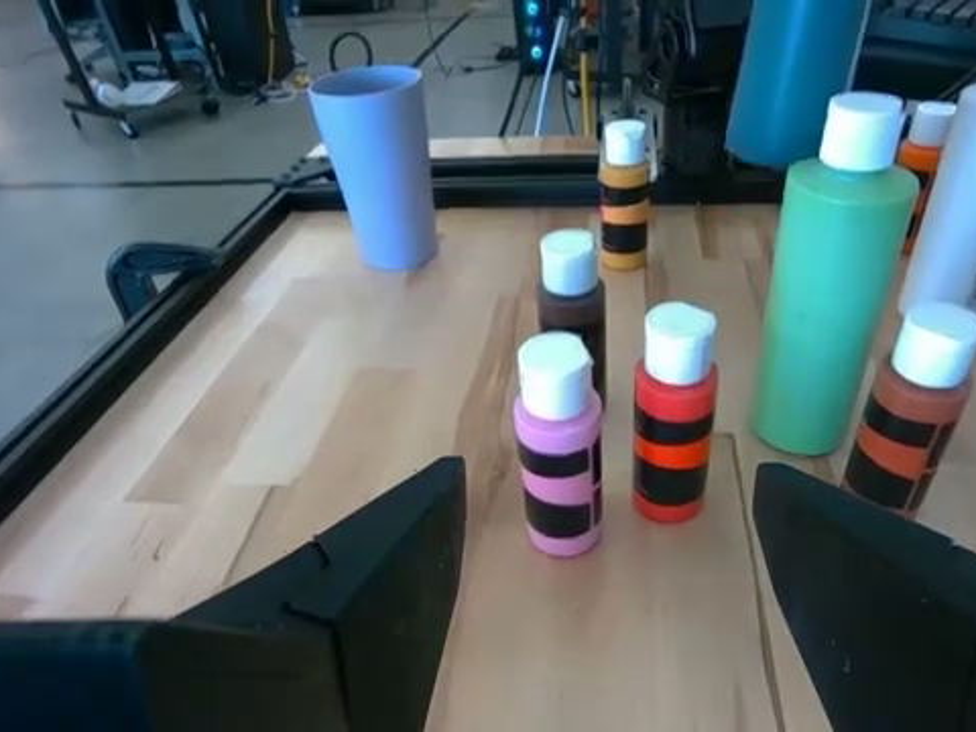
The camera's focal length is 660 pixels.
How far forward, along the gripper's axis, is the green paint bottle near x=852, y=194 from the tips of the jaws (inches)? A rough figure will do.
7

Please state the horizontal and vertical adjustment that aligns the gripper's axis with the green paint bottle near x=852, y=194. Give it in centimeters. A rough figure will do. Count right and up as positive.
11, 3

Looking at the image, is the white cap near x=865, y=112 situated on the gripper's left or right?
right

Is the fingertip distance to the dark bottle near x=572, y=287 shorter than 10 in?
yes

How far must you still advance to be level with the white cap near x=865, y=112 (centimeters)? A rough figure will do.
17

